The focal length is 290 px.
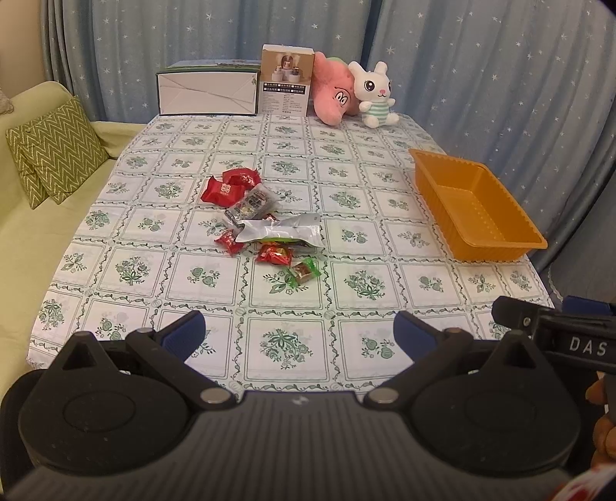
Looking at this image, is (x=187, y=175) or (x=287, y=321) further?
(x=187, y=175)

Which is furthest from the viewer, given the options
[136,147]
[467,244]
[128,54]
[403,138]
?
[128,54]

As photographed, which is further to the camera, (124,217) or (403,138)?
(403,138)

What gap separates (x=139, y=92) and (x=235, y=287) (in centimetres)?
121.2

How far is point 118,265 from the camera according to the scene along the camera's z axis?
33.0 centimetres

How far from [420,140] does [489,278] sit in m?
0.490

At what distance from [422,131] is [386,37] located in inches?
13.02

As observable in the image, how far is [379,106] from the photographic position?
27.25 inches

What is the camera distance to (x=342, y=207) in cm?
46.9

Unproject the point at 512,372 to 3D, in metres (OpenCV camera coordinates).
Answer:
(0.057, 0.035, 0.056)

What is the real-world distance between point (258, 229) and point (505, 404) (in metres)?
0.336

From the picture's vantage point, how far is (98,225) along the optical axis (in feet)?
1.213

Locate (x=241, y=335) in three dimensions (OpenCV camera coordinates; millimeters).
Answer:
(-63, 98, 294)

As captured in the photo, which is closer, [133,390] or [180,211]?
[133,390]

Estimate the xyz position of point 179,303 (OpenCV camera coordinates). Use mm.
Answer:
(-140, 70, 308)

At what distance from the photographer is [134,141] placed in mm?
554

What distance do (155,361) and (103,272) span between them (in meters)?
0.329

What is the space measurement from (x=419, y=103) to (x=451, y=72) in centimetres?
17.9

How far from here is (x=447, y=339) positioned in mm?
84

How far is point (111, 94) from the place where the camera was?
102.3cm

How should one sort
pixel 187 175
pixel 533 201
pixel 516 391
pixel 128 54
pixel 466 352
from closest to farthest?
pixel 516 391
pixel 466 352
pixel 187 175
pixel 128 54
pixel 533 201

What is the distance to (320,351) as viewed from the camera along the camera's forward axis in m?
0.291

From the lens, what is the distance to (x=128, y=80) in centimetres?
98.7
